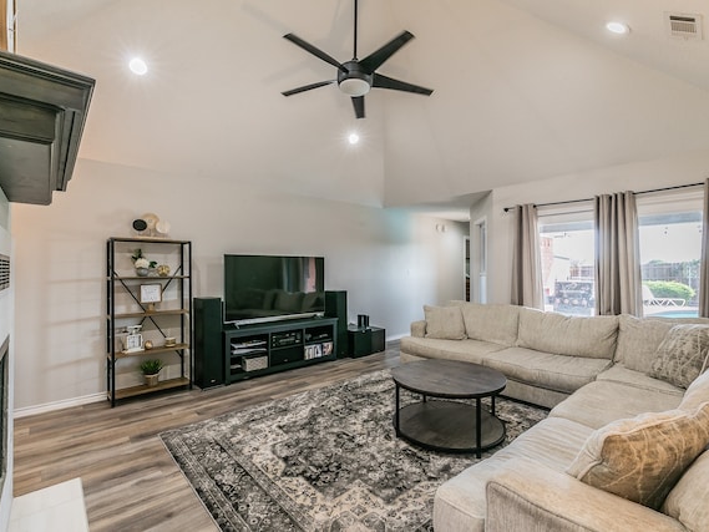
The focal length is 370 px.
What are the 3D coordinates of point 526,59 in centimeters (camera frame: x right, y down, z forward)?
(153, -184, 320)

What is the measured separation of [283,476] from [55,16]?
135 inches

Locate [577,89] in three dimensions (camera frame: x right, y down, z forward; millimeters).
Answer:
(2027, -1606, 3245)

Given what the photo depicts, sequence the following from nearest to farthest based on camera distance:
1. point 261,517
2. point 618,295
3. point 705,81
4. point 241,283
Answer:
1. point 261,517
2. point 705,81
3. point 618,295
4. point 241,283

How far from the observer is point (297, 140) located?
4641 millimetres

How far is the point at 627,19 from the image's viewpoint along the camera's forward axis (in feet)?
7.00

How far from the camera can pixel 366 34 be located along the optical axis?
3.70 m

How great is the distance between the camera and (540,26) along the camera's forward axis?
9.51 feet

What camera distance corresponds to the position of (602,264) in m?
3.81

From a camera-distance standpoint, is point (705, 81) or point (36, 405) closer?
point (705, 81)

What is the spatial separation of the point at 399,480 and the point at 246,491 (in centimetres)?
91

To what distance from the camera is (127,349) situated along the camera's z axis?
151 inches

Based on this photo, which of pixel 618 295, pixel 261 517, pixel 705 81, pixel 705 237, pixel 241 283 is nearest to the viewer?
pixel 261 517

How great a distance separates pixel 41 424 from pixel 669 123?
6.11 metres

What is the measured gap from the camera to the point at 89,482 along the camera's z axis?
2370 mm

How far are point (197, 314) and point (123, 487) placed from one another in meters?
2.09

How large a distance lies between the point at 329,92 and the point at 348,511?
3939mm

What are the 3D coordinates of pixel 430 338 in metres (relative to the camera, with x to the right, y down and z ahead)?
(0.92, 0.87, 4.37)

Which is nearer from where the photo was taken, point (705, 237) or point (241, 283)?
point (705, 237)

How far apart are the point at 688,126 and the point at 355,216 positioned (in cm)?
416

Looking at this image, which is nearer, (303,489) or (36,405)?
(303,489)

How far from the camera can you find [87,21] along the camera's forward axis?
285 centimetres

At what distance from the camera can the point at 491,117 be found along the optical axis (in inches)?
155
